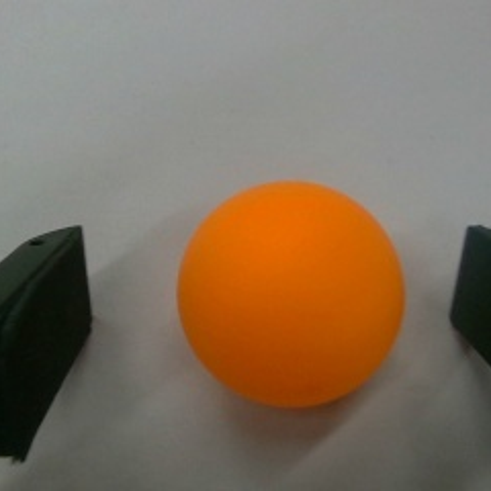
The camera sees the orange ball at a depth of 66 mm.
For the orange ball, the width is 37 mm.
